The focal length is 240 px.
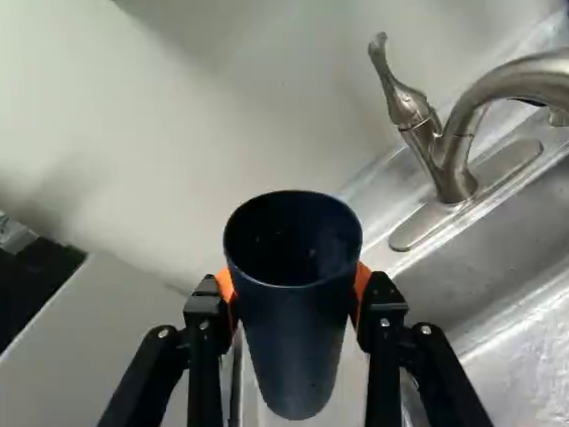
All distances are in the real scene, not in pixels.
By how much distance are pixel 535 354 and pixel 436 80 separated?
0.459 meters

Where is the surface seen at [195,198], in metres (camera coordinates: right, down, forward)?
(-0.161, -0.026, 0.451)

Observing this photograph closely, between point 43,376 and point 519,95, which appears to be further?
point 43,376

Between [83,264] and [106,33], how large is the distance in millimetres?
324

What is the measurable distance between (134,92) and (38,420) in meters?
0.404

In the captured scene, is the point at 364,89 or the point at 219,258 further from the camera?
the point at 219,258

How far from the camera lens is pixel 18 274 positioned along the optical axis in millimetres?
310

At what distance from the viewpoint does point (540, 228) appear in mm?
346

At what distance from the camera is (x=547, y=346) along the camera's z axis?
33.1 centimetres

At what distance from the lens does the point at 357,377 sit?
14.03 inches

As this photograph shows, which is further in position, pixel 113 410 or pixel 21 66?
pixel 21 66

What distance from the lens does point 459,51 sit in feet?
1.264

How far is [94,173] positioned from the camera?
1.362 feet

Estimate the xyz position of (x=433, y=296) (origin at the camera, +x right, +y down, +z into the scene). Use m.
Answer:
(0.244, 0.136, 0.382)

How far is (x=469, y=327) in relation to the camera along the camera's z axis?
395mm

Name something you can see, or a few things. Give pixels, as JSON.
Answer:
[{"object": "dark cup", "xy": [299, 340]}]

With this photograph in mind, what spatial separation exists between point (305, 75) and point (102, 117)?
0.319 metres

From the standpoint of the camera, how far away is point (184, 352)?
115mm
